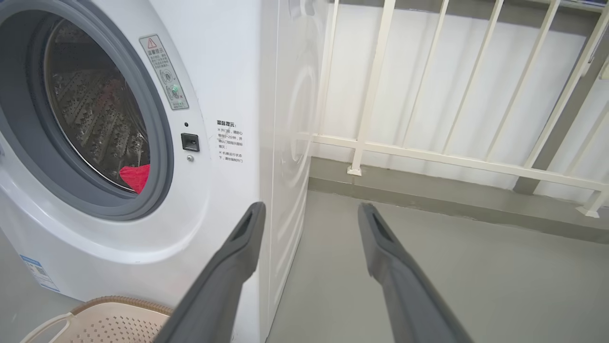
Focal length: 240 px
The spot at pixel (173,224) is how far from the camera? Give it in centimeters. 36.0 cm
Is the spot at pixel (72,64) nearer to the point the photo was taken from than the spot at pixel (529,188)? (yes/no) Yes
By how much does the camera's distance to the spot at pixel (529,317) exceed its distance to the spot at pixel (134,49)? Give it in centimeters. 31.4 cm
